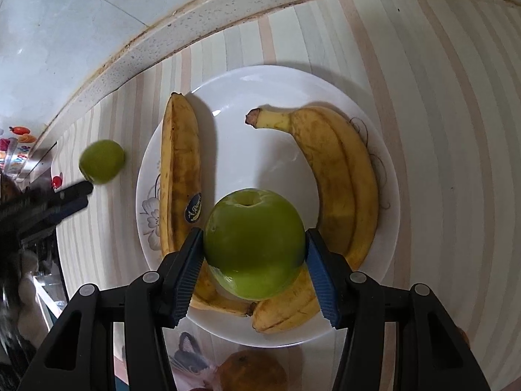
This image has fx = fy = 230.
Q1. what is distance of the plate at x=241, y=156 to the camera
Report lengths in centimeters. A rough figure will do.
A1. approx. 18 centimeters

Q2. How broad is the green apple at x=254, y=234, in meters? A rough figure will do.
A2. approx. 0.05 meters

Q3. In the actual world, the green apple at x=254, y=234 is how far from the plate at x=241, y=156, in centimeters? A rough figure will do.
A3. approx. 9 centimeters

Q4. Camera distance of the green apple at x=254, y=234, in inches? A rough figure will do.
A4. approx. 4 inches

